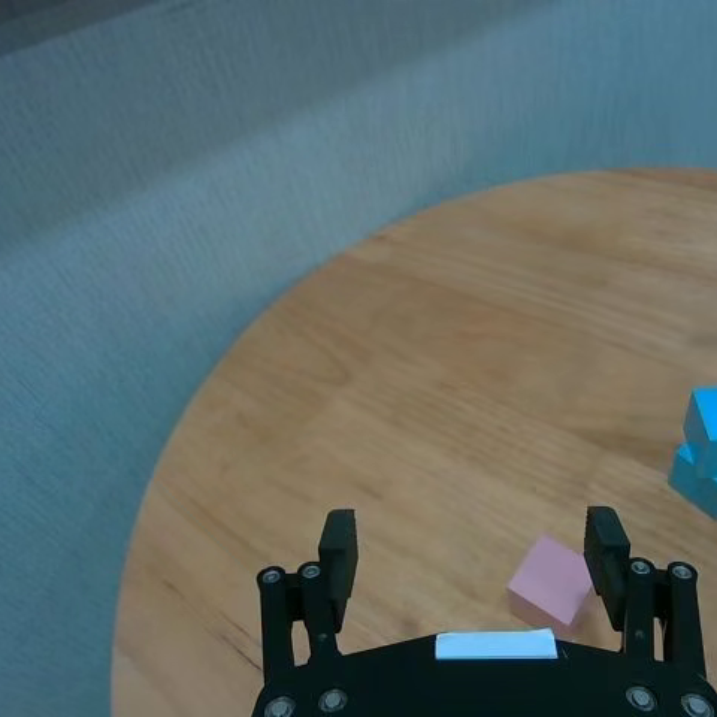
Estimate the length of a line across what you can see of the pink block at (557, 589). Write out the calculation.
True span ≈ 3.2 cm
Edges: (517, 569), (586, 605)
Span in pixels = sqrt((586 - 517)^2 + (605 - 569)^2) = 78 px
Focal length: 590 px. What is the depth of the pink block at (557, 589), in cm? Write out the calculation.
Distance = focal length * true span / span in pixels = 590 * 3.2 / 78 = 24.2 cm
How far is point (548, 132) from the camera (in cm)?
59.4
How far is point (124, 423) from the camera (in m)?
0.447
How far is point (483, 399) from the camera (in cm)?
36.6
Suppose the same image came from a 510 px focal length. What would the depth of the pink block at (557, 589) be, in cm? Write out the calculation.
Distance = focal length * true span / span in pixels = 510 * 3.2 / 78 = 20.9 cm
